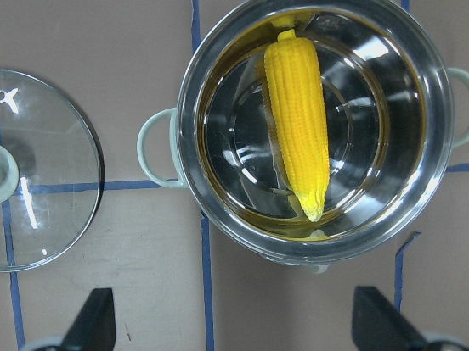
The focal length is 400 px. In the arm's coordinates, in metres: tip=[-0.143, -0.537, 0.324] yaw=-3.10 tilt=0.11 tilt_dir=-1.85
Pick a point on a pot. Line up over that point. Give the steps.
Pot: at (385, 74)
Where the gripper would land: (215, 223)
Error right in the image ≈ 0.164 m
Error up in the image ≈ 0.133 m
Image right, in the arm's axes = (cos(yaw), sin(yaw)) = (cos(-3.10), sin(-3.10)) = (-0.999, -0.042)
Image up, in the arm's axes = (-sin(yaw), cos(yaw)) = (0.042, -0.999)
Move = error right × image right + error up × image up = 0.164 × (-0.999, -0.042) + 0.133 × (0.042, -0.999) = (-0.158, -0.140) m
New position = tip + move = (-0.143, -0.537) + (-0.158, -0.140) = (-0.301, -0.677) m
Distance to move = √((-0.158)² + (-0.140)²) = 0.211 m
Lined up to begin with (within 0.02 m)? 0.211 ≥ 0.02, so no
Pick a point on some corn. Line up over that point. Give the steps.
Corn: at (292, 68)
Where the gripper would land: (215, 223)
Error right in the image ≈ 0.075 m
Error up in the image ≈ 0.139 m
Image right, in the arm's axes = (cos(yaw), sin(yaw)) = (cos(-3.10), sin(-3.10)) = (-0.999, -0.042)
Image up, in the arm's axes = (-sin(yaw), cos(yaw)) = (0.042, -0.999)
Move = error right × image right + error up × image up = 0.075 × (-0.999, -0.042) + 0.139 × (0.042, -0.999) = (-0.069, -0.142) m
New position = tip + move = (-0.143, -0.537) + (-0.069, -0.142) = (-0.212, -0.679) m
Distance to move = √((-0.069)² + (-0.142)²) = 0.158 m
Lined up to begin with (within 0.02 m)? 0.158 ≥ 0.02, so no
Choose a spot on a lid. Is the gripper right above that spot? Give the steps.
Lid: at (14, 163)
Where the gripper would land: (215, 223)
Error right in the image ≈ -0.217 m
Error up in the image ≈ 0.057 m
Image right, in the arm's axes = (cos(yaw), sin(yaw)) = (cos(-3.10), sin(-3.10)) = (-0.999, -0.042)
Image up, in the arm's axes = (-sin(yaw), cos(yaw)) = (0.042, -0.999)
Move = error right × image right + error up × image up = -0.217 × (-0.999, -0.042) + 0.057 × (0.042, -0.999) = (0.219, -0.048) m
New position = tip + move = (-0.143, -0.537) + (0.219, -0.048) = (0.076, -0.585) m
Distance to move = √(0.219² + (-0.048)²) = 0.224 m
Lined up (within 0.02 m)? 0.224 ≥ 0.02, so no
